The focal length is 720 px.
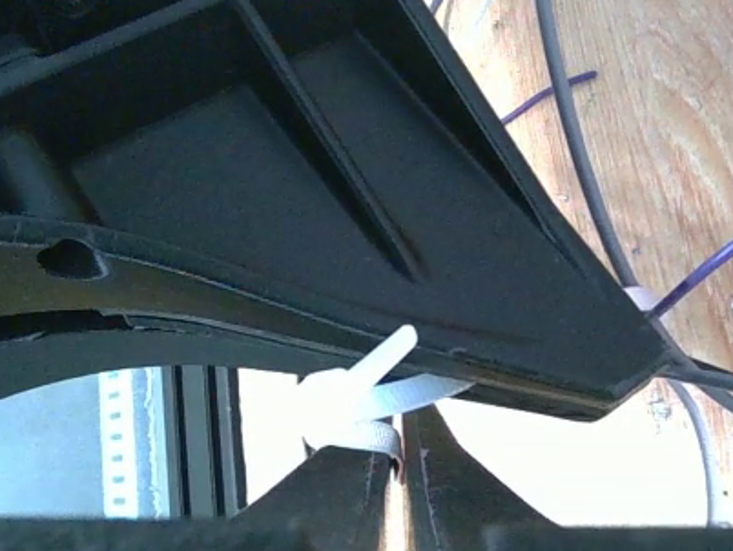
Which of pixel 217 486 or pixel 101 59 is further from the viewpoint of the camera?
pixel 217 486

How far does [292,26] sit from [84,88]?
0.031 metres

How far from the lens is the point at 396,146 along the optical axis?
109 millimetres

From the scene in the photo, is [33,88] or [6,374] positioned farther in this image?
[6,374]

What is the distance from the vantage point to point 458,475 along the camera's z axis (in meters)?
0.092

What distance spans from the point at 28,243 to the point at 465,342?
0.056m

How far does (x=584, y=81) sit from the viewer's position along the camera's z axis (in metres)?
0.194

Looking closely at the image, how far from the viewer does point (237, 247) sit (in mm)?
99

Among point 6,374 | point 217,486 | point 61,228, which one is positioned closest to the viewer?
point 61,228

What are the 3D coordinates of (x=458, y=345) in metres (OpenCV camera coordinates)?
(0.013, 0.010, 0.098)

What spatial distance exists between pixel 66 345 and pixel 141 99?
4.2 cm

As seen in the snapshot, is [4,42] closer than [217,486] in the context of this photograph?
Yes

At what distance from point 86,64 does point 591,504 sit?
0.505ft

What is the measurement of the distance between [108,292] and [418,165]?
47 millimetres

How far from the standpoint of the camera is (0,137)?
0.312 ft

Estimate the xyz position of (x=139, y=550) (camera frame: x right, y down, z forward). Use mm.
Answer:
(-10, 13, 33)

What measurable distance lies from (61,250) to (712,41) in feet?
0.499

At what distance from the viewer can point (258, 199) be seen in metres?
0.103

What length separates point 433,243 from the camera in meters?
0.104

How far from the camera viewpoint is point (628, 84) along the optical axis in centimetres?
18.4

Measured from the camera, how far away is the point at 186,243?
99 mm

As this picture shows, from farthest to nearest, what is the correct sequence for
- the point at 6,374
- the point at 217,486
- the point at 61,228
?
1. the point at 217,486
2. the point at 6,374
3. the point at 61,228

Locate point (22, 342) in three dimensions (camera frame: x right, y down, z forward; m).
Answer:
(-0.054, 0.011, 0.115)
